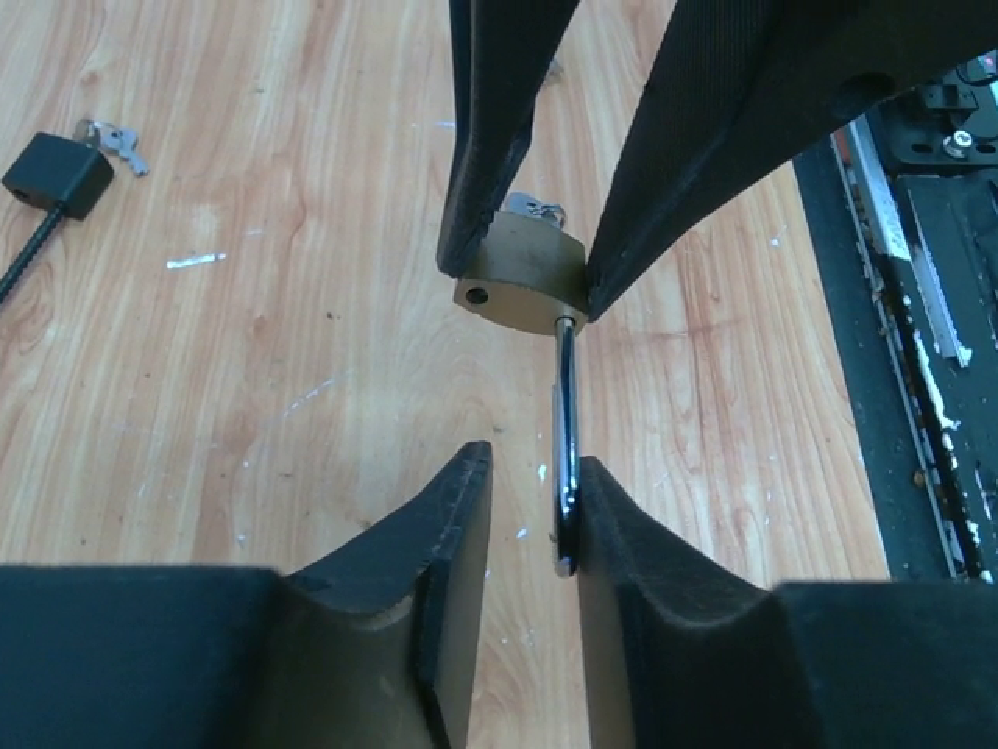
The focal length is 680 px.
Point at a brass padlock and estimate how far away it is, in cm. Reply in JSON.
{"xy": [520, 287], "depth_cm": 14.4}
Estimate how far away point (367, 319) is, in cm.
30.1
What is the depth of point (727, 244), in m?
0.328
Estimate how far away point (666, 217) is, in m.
0.124
